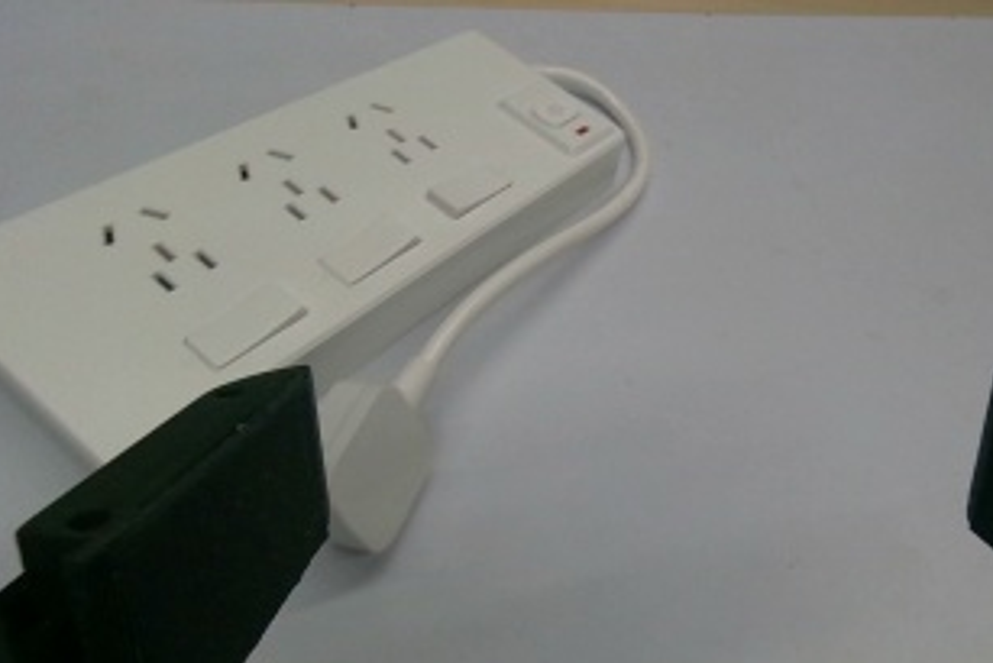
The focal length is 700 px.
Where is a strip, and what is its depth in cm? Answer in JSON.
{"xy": [270, 228], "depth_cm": 20.9}
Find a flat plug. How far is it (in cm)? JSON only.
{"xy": [386, 464], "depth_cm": 17.8}
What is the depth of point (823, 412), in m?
0.255
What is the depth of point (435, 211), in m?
0.229
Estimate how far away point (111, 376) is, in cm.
17.3
